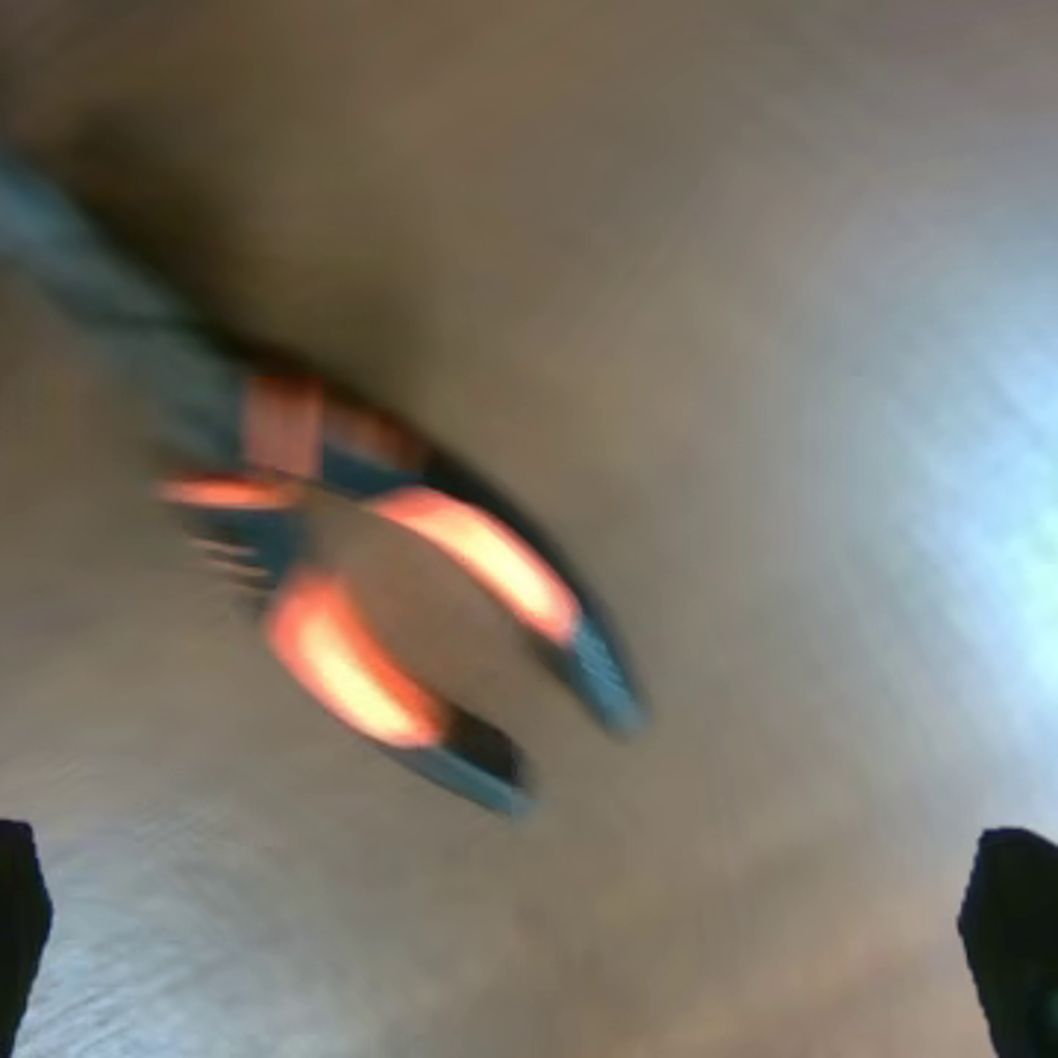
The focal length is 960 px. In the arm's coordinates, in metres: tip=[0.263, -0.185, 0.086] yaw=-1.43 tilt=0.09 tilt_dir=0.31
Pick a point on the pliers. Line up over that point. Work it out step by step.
Pliers: pixel (271, 436)
Where the gripper would land: (512, 557)
Offset right in the image ≈ -0.041 m
Offset up in the image ≈ 0.023 m
Image right, in the arm's axes = (cos(yaw), sin(yaw)) = (cos(-1.43), sin(-1.43)) = (0.140, -0.990)
Image up, in the arm's axes = (-sin(yaw), cos(yaw)) = (0.990, 0.140)
Move = offset right × image right + offset up × image up = -0.041 × (0.140, -0.990) + 0.023 × (0.990, 0.140) = (0.017, 0.044) m
New position = tip + move = (0.263, -0.185) + (0.017, 0.044) = (0.280, -0.141) m
Distance to move = √(0.017² + 0.044²) = 0.047 m
Lined up already (within 0.02 m)? 0.047 ≥ 0.02, so no
